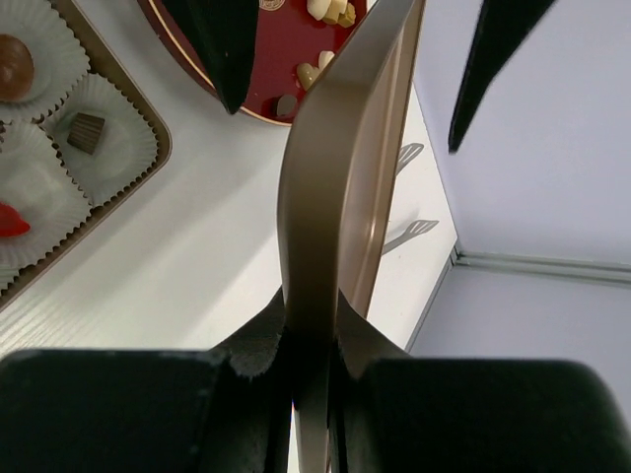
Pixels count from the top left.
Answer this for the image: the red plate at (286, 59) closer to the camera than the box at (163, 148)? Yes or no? No
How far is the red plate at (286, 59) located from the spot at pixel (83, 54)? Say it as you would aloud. Twenty-two centimetres
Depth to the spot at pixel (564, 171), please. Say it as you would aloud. Sixty-two centimetres
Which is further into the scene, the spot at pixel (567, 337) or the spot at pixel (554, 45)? The spot at pixel (567, 337)
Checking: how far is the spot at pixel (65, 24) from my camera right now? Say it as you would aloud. Twenty-two centimetres
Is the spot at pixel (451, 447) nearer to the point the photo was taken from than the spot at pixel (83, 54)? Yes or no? Yes
